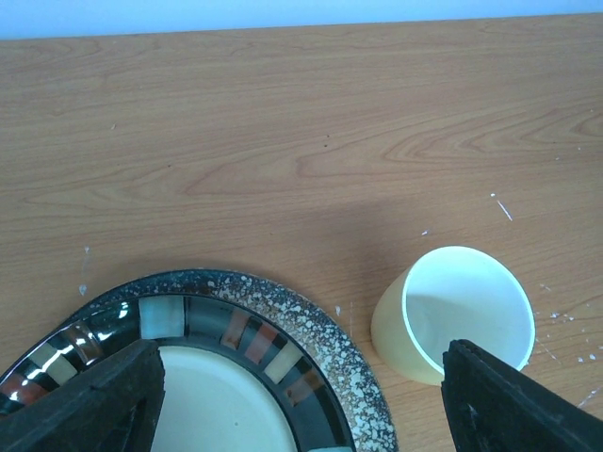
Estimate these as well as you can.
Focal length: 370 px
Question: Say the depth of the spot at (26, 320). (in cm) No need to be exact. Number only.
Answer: 28

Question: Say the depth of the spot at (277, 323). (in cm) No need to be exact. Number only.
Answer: 29

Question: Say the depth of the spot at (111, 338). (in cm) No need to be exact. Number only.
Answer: 22

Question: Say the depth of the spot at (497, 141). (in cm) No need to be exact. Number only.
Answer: 40

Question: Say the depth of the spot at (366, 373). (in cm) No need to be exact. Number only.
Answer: 27

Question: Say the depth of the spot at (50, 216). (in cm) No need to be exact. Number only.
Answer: 31

